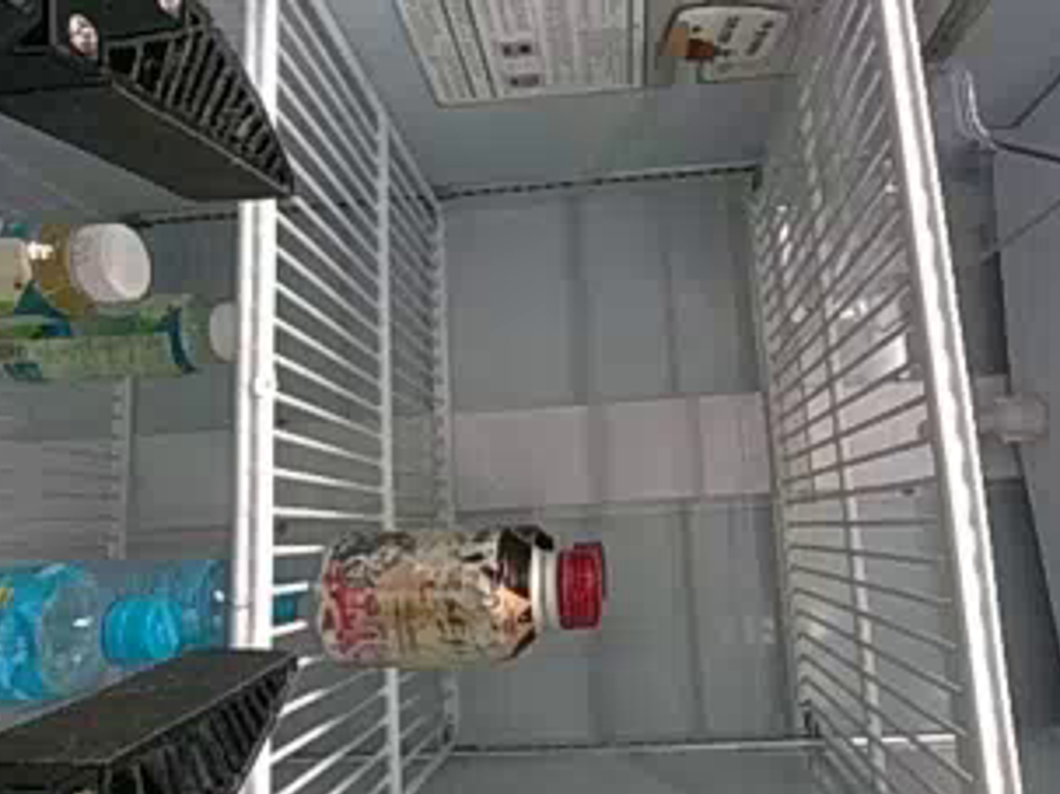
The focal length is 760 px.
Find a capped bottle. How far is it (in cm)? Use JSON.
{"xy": [439, 599], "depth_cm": 34.3}
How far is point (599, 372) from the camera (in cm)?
66.7
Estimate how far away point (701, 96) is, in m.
0.533
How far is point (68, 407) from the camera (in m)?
0.644
